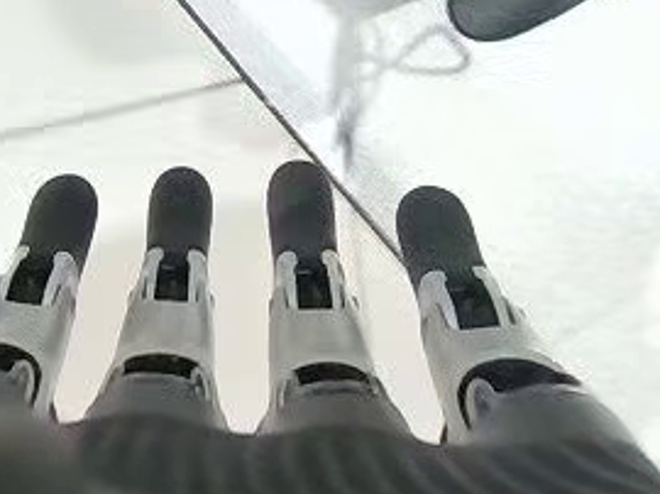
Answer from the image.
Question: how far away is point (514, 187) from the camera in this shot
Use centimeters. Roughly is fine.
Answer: Approximately 54 centimeters.

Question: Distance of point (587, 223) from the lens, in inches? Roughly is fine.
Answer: Approximately 21 inches.

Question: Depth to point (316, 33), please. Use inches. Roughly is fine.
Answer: Approximately 21 inches.

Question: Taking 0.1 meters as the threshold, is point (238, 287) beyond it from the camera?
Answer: Yes.

